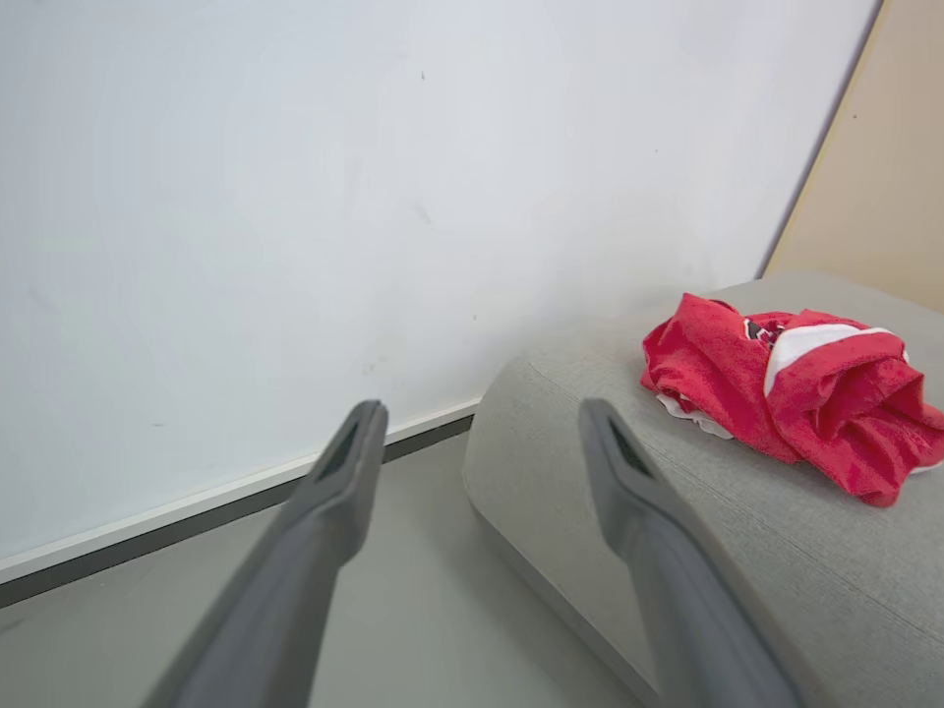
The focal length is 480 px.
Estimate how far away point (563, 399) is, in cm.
53.0
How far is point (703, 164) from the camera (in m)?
1.044
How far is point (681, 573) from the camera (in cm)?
6.7
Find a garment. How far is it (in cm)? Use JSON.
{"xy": [804, 382], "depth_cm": 38.1}
